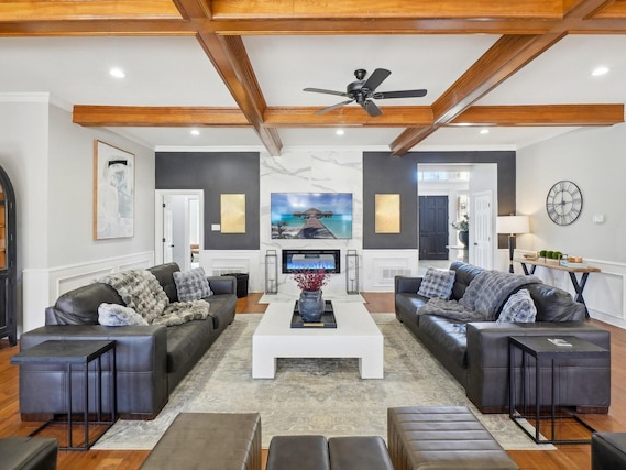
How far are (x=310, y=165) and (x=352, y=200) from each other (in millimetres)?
1066

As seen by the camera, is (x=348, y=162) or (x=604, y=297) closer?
(x=604, y=297)

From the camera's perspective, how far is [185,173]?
7.14 metres

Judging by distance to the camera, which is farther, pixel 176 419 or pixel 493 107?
pixel 493 107

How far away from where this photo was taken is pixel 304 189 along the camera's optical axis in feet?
23.2

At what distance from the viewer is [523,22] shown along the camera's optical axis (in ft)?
7.89

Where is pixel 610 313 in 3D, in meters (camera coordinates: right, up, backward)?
(4.00, -1.05, -4.85)

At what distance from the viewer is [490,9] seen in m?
2.32

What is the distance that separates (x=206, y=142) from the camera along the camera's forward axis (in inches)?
264

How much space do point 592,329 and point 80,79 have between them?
16.7 feet

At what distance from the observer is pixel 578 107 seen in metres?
4.60

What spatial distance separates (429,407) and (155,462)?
1.28 meters

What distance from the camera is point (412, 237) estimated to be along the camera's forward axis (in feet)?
23.4

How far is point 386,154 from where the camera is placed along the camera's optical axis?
706 cm

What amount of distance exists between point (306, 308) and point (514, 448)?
188 cm

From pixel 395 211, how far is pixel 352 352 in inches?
176

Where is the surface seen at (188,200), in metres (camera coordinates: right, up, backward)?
(-2.92, 0.80, -8.51)

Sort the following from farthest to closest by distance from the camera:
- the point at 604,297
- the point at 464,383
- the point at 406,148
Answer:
the point at 406,148 > the point at 604,297 > the point at 464,383

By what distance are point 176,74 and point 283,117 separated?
1.46m

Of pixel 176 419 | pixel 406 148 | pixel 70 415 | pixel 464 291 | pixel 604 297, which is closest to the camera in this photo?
pixel 176 419

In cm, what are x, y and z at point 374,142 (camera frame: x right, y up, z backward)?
(114, 171, -667)

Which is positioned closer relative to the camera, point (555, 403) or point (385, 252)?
point (555, 403)

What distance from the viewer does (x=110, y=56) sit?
3227mm
